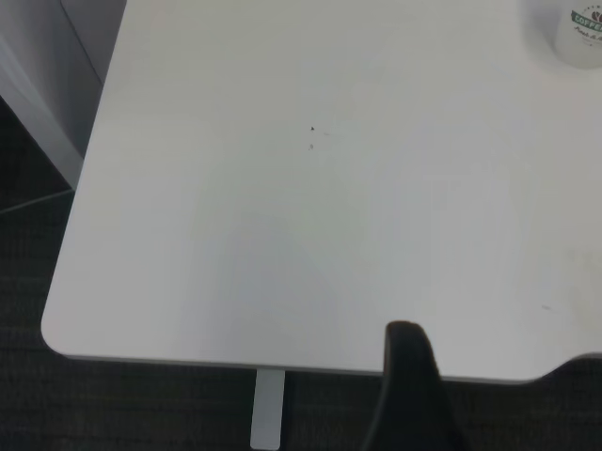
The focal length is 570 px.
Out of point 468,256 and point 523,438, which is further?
point 523,438

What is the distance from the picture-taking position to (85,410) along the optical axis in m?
1.399

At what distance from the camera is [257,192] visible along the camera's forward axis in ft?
1.794

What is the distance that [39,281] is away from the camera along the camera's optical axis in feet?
5.108

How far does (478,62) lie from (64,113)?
438 millimetres

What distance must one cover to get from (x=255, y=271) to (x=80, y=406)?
109.4 centimetres

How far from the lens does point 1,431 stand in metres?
1.386

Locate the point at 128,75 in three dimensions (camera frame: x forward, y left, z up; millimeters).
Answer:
(616, 190, 167)

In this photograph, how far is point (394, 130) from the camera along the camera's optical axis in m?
0.572

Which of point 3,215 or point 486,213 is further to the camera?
point 3,215

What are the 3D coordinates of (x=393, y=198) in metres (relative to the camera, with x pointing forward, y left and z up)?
(0.538, -0.081, 0.032)

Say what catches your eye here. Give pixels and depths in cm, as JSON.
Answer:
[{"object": "cup", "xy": [577, 30], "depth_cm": 56.7}]

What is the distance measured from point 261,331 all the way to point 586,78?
415 mm

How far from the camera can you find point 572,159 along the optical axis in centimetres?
54.9

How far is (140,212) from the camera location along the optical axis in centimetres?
54.2

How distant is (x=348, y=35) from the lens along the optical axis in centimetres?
62.9

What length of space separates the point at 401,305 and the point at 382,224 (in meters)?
0.079

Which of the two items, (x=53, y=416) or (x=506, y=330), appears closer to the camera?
(x=506, y=330)
